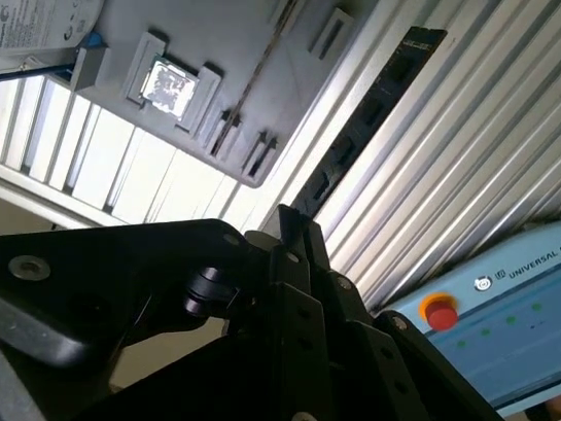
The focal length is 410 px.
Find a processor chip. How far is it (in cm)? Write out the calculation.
Location: (169, 88)
Endpoints: (147, 77), (191, 99)
Apparent span = sqrt((191 - 147)^2 + (99 - 77)^2) = 49 px
Physical span ≈ 3.6 cm
Depth = focal length * physical span / apparent span = 410 * 3.6 / 49 = 30.1 cm
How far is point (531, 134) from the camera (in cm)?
35.4
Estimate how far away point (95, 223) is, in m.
0.401
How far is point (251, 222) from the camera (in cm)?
39.9
